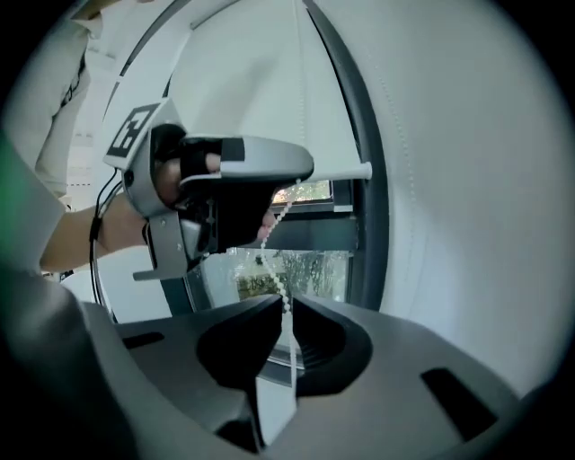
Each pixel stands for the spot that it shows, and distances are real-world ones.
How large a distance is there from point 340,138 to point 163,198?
24.5 cm

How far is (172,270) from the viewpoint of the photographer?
91 mm

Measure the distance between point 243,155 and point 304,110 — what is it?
0.228 metres

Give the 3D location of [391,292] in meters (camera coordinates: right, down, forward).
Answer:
(0.150, 0.094, 0.157)

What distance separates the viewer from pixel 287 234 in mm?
281

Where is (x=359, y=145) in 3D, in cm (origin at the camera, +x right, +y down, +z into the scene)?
(11.2, -12.7, 17.7)

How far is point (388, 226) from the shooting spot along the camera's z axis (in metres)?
0.172

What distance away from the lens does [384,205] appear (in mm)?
171

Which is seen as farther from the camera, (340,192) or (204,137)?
(340,192)

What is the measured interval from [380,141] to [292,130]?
154mm

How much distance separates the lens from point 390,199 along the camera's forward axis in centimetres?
16.5

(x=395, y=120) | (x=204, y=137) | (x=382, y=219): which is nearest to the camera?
(x=204, y=137)

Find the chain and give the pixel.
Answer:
(280, 286)

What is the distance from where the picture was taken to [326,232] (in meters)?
0.256

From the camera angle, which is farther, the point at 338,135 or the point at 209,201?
the point at 338,135

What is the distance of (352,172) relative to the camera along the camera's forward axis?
0.572 feet

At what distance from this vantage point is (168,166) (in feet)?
0.258

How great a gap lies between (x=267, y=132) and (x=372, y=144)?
0.196 m
